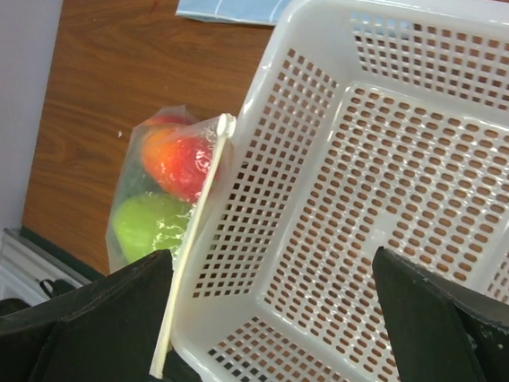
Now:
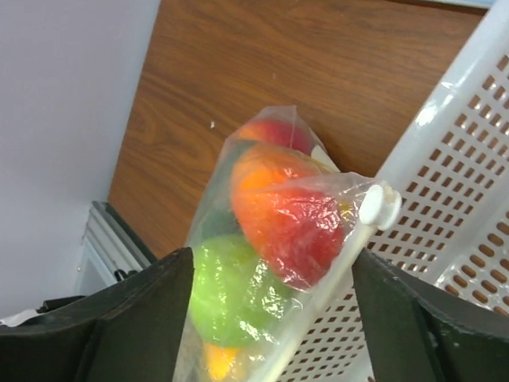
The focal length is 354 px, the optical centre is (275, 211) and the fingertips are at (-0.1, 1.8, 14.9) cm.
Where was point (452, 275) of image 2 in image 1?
[299, 216]
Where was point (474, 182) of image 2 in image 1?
[301, 131]
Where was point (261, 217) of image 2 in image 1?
[163, 156]
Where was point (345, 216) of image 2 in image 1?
[212, 140]
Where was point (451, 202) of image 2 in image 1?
[289, 145]
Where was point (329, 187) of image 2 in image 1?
[201, 127]
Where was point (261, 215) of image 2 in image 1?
[163, 155]
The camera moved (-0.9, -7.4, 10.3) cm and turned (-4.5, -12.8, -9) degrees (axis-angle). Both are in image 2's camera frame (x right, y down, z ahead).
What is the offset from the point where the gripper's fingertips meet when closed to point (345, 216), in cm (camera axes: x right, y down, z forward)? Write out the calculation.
Match in image 1: (212, 140)
Lens distortion: small
Corrected for the turn = (212, 140) rotated by (4.5, 12.8, 9) degrees = (305, 109)
Shift in y = 109 − 216 = -107 px
Pixels from centre = 109 − 211 = -102 px
Depth = (focal length × move down − pixels from centre × move ahead) ÷ shift = (354 × (-7.4) − (-102) × 10.3) ÷ (-107) = (-2619.6 − (-1050.6)) ÷ (-107) = -1569 ÷ (-107) = 14.7 cm
Right of the camera = (x − centre x) × depth ÷ focal length = (345 − 275) × 14.7 ÷ 354 = 2.9 cm
Down from the camera = (y − centre y) × depth ÷ focal length = (216 − 211) × 14.7 ÷ 354 = 0.2 cm
From the fingertips = (right, down, depth) − fingertips = (2.9, 0.2, 14.7) − (-0.1, 1.8, 14.9) = (3.0, -1.6, -0.2) cm
Would the fingertips close on that exact spot? maybe
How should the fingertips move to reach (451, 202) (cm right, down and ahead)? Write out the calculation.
Match in image 1: (289, 145)
Lens distortion: small
Corrected for the turn = (289, 145) rotated by (4.5, 12.8, 9) degrees = (384, 122)
Shift in y = 122 − 202 = -80 px
Pixels from centre = 122 − 211 = -89 px
Depth = (focal length × move down − pixels from centre × move ahead) ÷ shift = (354 × (-7.4) − (-89) × 10.3) ÷ (-80) = (-2619.6 − (-916.7)) ÷ (-80) = -1702.9 ÷ (-80) = 21.3 cm
Right of the camera ≈ 10.8 cm
Down from the camera ≈ -0.6 cm
From the fingertips = (right, down, depth) − fingertips = (10.8, -0.6, 21.3) − (-0.1, 1.8, 14.9) = (10.9, -2.4, 6.4) cm
Would the fingertips close on that exact spot? no
